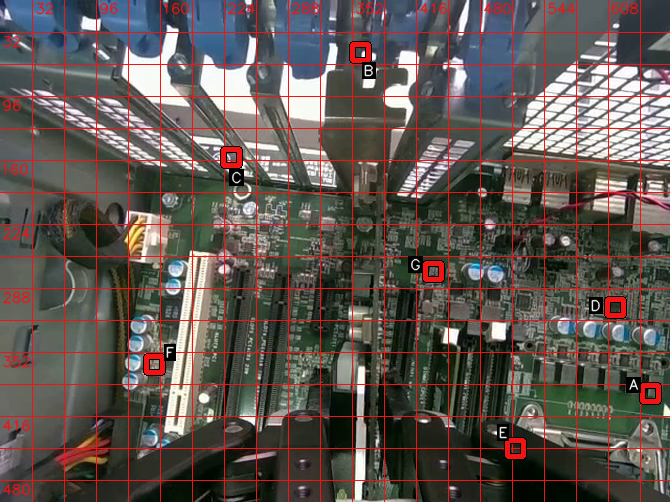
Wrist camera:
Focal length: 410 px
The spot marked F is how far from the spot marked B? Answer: They're about 17.7 cm apart.
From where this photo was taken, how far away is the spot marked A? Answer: The spot marked A sits about 19.4 cm away.
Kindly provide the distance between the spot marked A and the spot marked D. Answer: They're about 4.2 cm apart.
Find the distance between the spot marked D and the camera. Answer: I'd estimate 20.2 cm.
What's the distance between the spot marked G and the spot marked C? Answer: approx 11.0 cm
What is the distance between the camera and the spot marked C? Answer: Somewhere near 16.9 cm.
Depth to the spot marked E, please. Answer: Roughly 9.1 cm.
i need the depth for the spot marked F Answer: 20.5 cm or so.
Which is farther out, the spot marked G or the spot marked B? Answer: It's the spot marked G.
